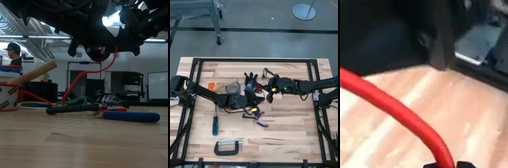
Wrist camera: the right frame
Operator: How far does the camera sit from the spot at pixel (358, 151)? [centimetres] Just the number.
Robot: 33.7
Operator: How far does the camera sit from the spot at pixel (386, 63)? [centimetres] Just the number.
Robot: 12.6
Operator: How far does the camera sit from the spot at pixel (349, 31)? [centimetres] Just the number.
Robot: 11.4
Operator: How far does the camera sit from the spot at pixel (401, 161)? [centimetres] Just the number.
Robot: 33.9
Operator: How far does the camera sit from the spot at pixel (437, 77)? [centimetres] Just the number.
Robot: 48.3
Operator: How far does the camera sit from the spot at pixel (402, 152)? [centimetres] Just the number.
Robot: 35.0
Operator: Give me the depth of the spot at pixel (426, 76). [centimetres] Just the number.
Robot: 47.8
